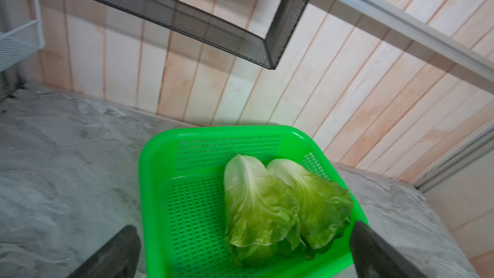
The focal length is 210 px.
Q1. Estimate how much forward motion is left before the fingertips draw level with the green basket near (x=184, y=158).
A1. 24.3 cm.

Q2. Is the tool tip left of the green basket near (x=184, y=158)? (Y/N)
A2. N.

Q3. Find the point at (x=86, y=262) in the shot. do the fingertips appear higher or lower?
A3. Higher.

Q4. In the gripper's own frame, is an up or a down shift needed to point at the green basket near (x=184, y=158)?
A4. Down.

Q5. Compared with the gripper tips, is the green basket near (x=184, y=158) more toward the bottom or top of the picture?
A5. Top.

